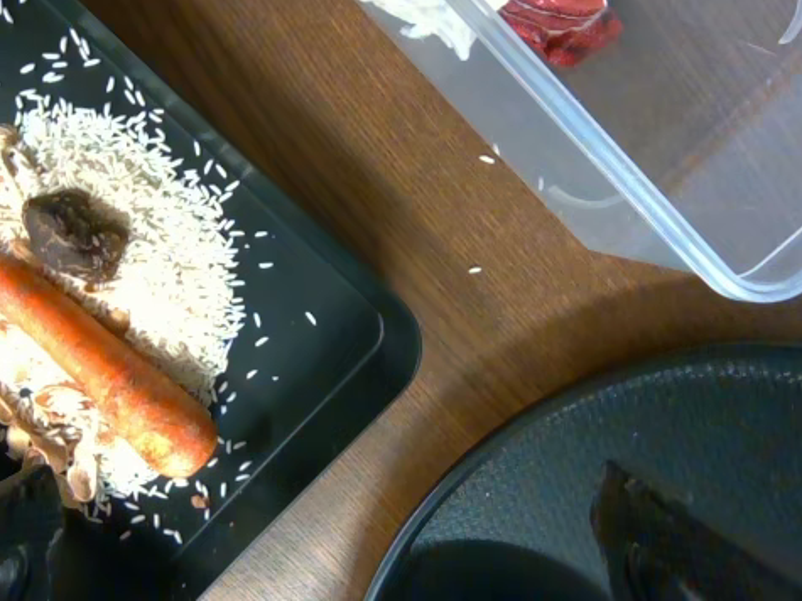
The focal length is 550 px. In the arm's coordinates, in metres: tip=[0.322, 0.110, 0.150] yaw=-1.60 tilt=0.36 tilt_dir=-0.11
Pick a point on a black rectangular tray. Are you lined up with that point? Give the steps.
Black rectangular tray: pixel (336, 365)
Going straight down, the gripper lands at: (320, 340)
Offset right in the picture: about 0.007 m
Offset up in the picture: about -0.012 m
Picture right, in the arm's axes = (cos(yaw), sin(yaw)) = (cos(-1.60), sin(-1.60)) = (-0.029, -1.000)
Picture up, in the arm's axes = (-sin(yaw), cos(yaw)) = (1.000, -0.029)
Move = offset right * picture right + offset up * picture up = 0.007 * (-0.029, -1.000) + (-0.012) * (1.000, -0.029) = (-0.012, -0.007) m
Goal = tip + move = (0.322, 0.110) + (-0.012, -0.007) = (0.310, 0.103) m
Distance to move = sqrt((-0.012)^2 + (-0.007)^2) = 0.014 m
Lined up (within 0.02 m)? 0.014 < 0.02, so yes
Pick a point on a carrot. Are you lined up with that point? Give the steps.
Carrot: pixel (159, 421)
Going straight down, the gripper lands at: (320, 340)
Offset right in the picture: about -0.066 m
Offset up in the picture: about -0.028 m
Picture right, in the arm's axes = (cos(yaw), sin(yaw)) = (cos(-1.60), sin(-1.60)) = (-0.029, -1.000)
Picture up, in the arm's axes = (-sin(yaw), cos(yaw)) = (1.000, -0.029)
Move = offset right * picture right + offset up * picture up = -0.066 * (-0.029, -1.000) + (-0.028) * (1.000, -0.029) = (-0.026, 0.067) m
Goal = tip + move = (0.322, 0.110) + (-0.026, 0.067) = (0.296, 0.177) m
Distance to move = sqrt((-0.026)^2 + 0.067^2) = 0.072 m
Lined up (within 0.02 m)? 0.072 >= 0.02, so no
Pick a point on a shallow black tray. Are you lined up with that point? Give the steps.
Shallow black tray: pixel (733, 422)
Going straight down, the gripper lands at: (320, 340)
Offset right in the picture: about 0.199 m
Offset up in the picture: about -0.040 m
Picture right, in the arm's axes = (cos(yaw), sin(yaw)) = (cos(-1.60), sin(-1.60)) = (-0.029, -1.000)
Picture up, in the arm's axes = (-sin(yaw), cos(yaw)) = (1.000, -0.029)
Move = offset right * picture right + offset up * picture up = 0.199 * (-0.029, -1.000) + (-0.040) * (1.000, -0.029) = (-0.046, -0.198) m
Goal = tip + move = (0.322, 0.110) + (-0.046, -0.198) = (0.276, -0.088) m
Distance to move = sqrt((-0.046)^2 + (-0.198)^2) = 0.203 m
Lined up (within 0.02 m)? 0.203 >= 0.02, so no
